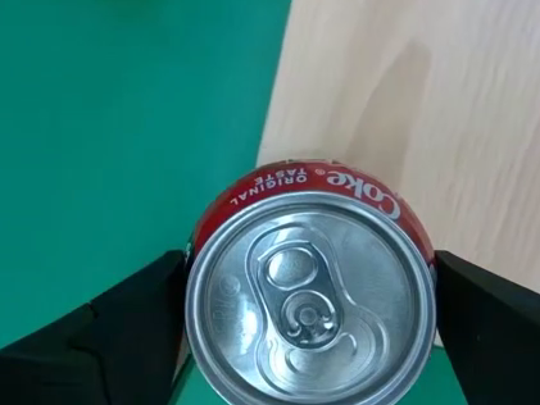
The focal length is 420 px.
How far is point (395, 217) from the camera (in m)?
0.088
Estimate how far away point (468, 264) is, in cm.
9.6
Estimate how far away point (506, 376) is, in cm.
7.6
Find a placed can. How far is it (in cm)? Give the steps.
Pixel: (311, 286)
Edges: (187, 292), (432, 292)
Span in pixels = 432 − 187 = 245 px
Physical span ≈ 5.2 cm
Distance from the camera = focal length × physical span ÷ span in pixels = 420 × 5.2 ÷ 245 = 8.9 cm
